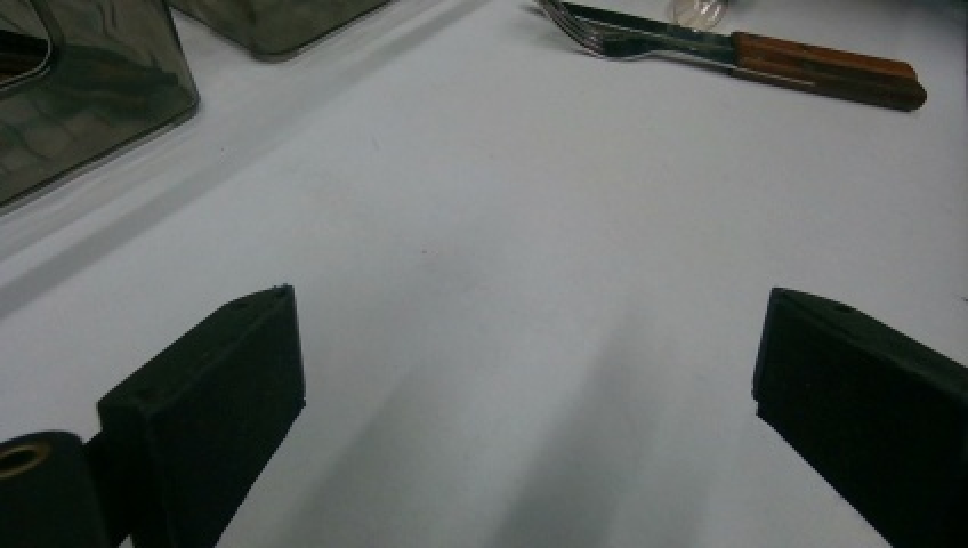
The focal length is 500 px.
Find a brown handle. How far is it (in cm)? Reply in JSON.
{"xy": [845, 74], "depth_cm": 24.2}
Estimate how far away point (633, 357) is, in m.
0.141
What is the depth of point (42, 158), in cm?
13.9
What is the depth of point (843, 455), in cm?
7.1
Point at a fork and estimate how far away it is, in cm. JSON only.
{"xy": [619, 37], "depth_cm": 23.6}
